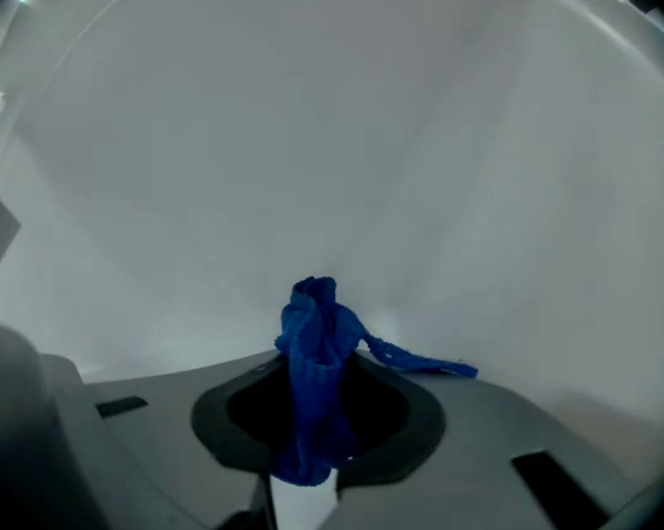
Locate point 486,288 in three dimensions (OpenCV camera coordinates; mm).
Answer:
(140, 22, 139)

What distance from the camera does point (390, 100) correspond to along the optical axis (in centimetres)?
14.3

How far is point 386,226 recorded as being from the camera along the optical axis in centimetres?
14.8

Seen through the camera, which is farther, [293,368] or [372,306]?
[372,306]

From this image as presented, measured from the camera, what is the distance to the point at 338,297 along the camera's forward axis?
14.8cm

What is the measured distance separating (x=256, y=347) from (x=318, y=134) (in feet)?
0.655

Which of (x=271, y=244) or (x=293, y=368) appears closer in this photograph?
(x=293, y=368)

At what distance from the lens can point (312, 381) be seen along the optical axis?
0.080 metres

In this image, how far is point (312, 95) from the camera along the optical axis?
142mm

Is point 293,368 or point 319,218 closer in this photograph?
point 293,368

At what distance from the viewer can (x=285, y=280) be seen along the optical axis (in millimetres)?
147

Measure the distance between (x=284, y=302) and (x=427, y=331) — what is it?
0.123 meters

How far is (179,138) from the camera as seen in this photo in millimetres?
135

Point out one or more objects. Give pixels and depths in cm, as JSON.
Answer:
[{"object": "bunched blue cloth", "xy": [316, 337], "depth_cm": 9.7}, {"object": "white inner wall", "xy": [336, 134], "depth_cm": 14.5}]

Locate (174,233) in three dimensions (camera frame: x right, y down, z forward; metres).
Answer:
(-0.154, -0.030, 0.143)

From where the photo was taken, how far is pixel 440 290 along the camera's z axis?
0.143m

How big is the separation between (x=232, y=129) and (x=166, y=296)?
7.07 inches

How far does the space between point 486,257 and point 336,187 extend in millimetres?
150
